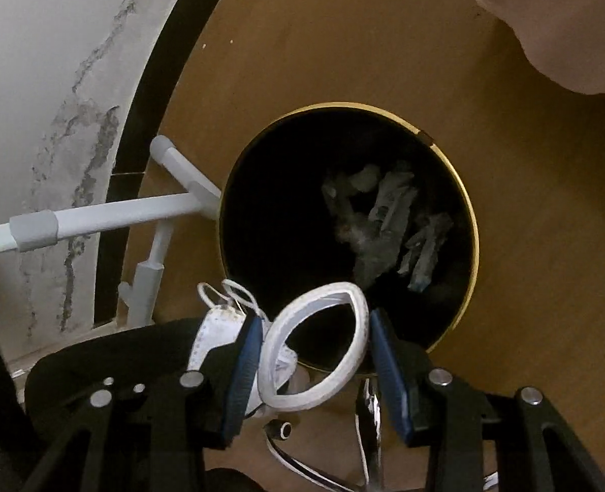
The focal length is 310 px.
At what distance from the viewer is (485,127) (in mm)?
388

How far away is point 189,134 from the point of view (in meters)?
0.718

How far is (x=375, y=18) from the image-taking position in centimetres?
43.2

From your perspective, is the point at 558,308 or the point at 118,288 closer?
the point at 558,308

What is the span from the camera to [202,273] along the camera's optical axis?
2.619 ft

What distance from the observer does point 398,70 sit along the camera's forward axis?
1.437 ft

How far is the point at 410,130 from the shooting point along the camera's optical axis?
212 mm

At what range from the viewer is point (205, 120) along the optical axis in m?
0.681

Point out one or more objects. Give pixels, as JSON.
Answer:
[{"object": "mask", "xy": [218, 323]}, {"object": "stained white wall", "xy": [35, 38]}, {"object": "squashed white ring", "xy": [315, 348]}]

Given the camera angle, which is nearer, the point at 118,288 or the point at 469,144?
the point at 469,144

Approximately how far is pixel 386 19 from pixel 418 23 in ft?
0.191

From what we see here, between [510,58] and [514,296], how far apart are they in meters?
0.381

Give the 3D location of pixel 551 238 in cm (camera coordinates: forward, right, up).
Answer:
(35.9, 37.8, 1.0)

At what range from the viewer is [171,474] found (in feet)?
0.152

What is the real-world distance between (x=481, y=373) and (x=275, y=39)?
0.765m

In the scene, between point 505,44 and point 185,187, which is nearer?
point 505,44

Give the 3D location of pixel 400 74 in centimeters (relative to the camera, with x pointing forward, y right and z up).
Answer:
(43.8, 15.9, 28.4)

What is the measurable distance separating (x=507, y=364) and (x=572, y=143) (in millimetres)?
381
